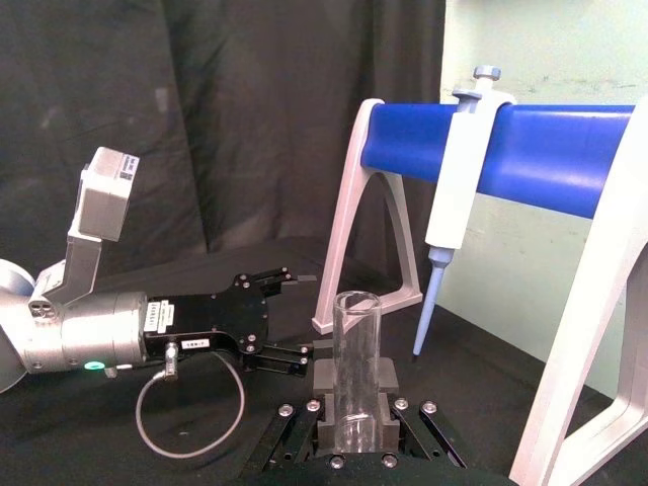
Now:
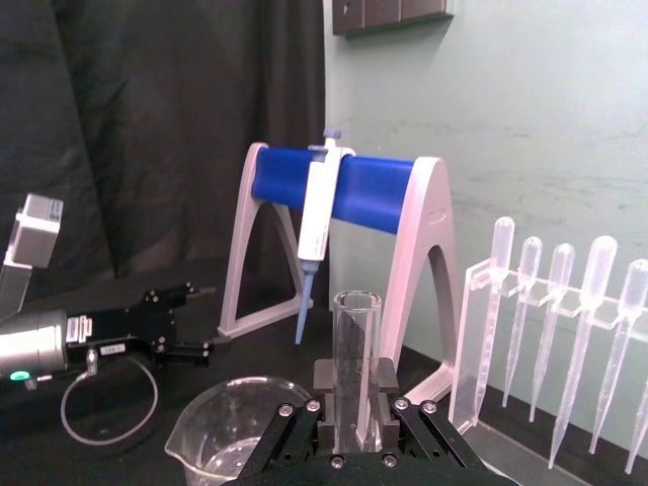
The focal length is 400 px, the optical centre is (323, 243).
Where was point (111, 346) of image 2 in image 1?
[194, 341]
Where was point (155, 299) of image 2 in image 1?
[246, 285]
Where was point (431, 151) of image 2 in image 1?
hidden
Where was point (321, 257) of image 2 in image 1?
[458, 245]
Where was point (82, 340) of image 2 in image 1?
[162, 331]
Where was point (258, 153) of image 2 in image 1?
[372, 111]
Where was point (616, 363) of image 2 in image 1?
out of view
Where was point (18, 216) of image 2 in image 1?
[83, 174]
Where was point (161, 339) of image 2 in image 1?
[251, 337]
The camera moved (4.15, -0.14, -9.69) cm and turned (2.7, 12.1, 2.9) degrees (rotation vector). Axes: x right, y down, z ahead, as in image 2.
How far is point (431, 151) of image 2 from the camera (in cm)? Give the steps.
In image 1: hidden, so can't triangulate
Depth by eye ~ 79.5 cm
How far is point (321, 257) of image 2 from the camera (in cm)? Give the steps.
In image 1: (458, 245)
Lens distortion: small
Without the rotation = (458, 245) rotated by (-2.7, -12.1, -2.9) degrees = (369, 259)
Parallax in x = 369 - 321 = 48 px
Pixels from centre = 369 - 323 = 46 px
Depth = (focal length * move right - pixels from centre * move ahead) / parallax = (400 * 4.15 - 46 * (-9.69)) / 48 = (1660 - (-445.74)) / 48 = 2105.74 / 48 = 43.9 cm
